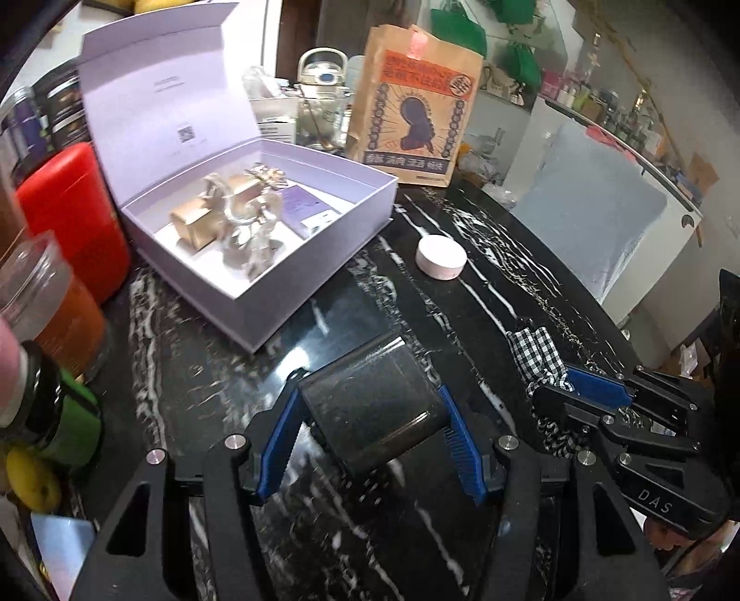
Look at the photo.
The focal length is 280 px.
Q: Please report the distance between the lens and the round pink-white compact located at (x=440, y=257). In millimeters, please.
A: 262 millimeters
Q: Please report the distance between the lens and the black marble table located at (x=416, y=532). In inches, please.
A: 5.3 inches
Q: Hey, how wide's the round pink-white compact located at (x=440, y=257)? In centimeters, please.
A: 5.0 centimeters
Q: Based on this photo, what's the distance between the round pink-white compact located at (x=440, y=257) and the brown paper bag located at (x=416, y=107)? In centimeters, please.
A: 22.2 centimeters
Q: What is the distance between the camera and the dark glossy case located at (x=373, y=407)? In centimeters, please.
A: 9.4 centimeters
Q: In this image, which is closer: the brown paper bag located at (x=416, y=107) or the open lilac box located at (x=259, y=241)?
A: The open lilac box
